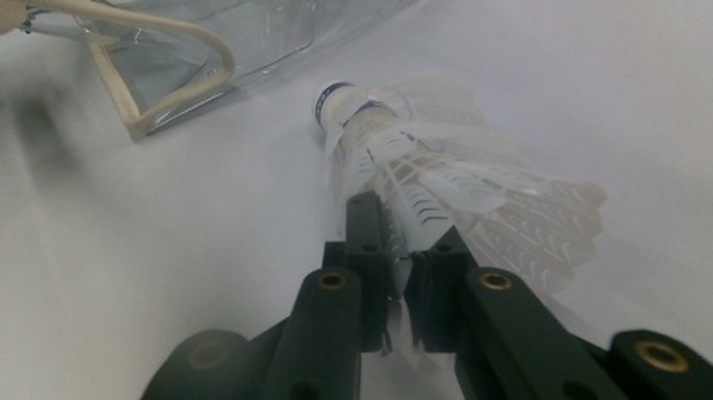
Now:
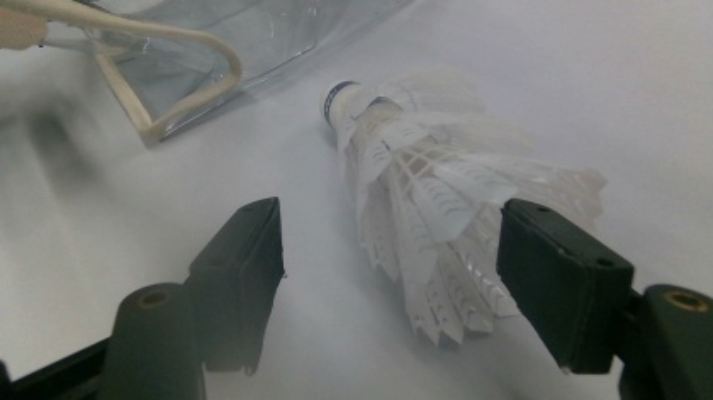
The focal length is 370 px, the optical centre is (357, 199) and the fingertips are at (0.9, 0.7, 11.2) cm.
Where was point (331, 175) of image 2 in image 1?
[320, 179]
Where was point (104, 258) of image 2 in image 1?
[80, 257]
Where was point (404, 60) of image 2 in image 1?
[404, 61]
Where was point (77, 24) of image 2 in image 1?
[63, 11]
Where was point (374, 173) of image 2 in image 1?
[359, 181]
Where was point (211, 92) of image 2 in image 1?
[201, 87]
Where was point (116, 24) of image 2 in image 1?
[105, 13]
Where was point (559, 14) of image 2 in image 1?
[565, 15]
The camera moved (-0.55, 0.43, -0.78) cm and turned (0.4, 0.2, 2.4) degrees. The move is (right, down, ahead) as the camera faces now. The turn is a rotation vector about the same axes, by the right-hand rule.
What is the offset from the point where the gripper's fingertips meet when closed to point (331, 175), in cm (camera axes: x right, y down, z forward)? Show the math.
Same point in image 1: (320, 179)
Lens distortion: small
Without the rotation = (320, 179) rotated by (-0.4, -0.2, -2.4) degrees = (318, 183)
Shift in x = 318 - 331 = -13 px
Pixels from centre = 318 - 357 = -39 px
Depth = (focal length * move right - pixels from centre * move ahead) / shift = (370 * (-0.55) - (-39) * (-0.78)) / (-13) = (-203.5 - 30.42) / (-13) = -233.92 / (-13) = 18.0 cm
Right of the camera = (x - centre x) * depth / focal length = (331 - 357) * 18.0 / 370 = -1.3 cm
Down from the camera = (y - centre y) * depth / focal length = (175 - 199) * 18.0 / 370 = -1.2 cm
Offset = (right, down, depth) - fingertips = (-1.3, -1.2, 18.0) - (0.9, 0.7, 11.2) = (-2.2, -1.9, 6.8) cm
Between the fingers? no
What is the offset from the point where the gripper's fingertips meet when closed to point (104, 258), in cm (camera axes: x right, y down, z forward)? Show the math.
Same point in image 1: (80, 257)
Lens distortion: small
Without the rotation = (80, 257) rotated by (-0.4, -0.2, -2.4) degrees = (80, 271)
Shift in x = 80 - 104 = -24 px
Pixels from centre = 80 - 357 = -277 px
Depth = (focal length * move right - pixels from centre * move ahead) / shift = (370 * (-0.55) - (-277) * (-0.78)) / (-24) = (-203.5 - 216.06) / (-24) = -419.56 / (-24) = 17.5 cm
Right of the camera = (x - centre x) * depth / focal length = (104 - 357) * 17.5 / 370 = -12.0 cm
Down from the camera = (y - centre y) * depth / focal length = (258 - 199) * 17.5 / 370 = 2.8 cm
Offset = (right, down, depth) - fingertips = (-12.0, 2.8, 17.5) - (0.9, 0.7, 11.2) = (-12.9, 2.1, 6.3) cm
Between the fingers? no
